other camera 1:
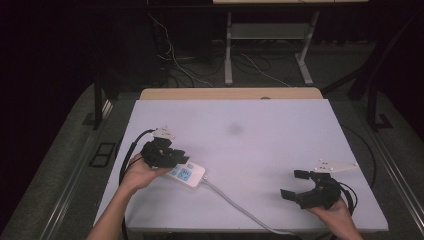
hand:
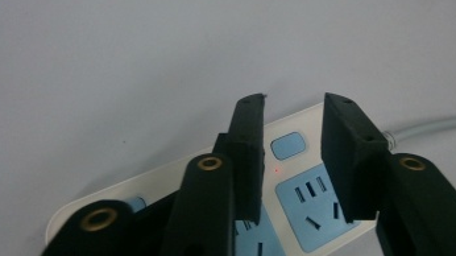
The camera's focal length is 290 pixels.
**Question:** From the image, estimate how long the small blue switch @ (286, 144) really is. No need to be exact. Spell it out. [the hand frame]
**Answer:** two centimetres

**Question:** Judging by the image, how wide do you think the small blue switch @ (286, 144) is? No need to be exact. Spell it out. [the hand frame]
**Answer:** one centimetre

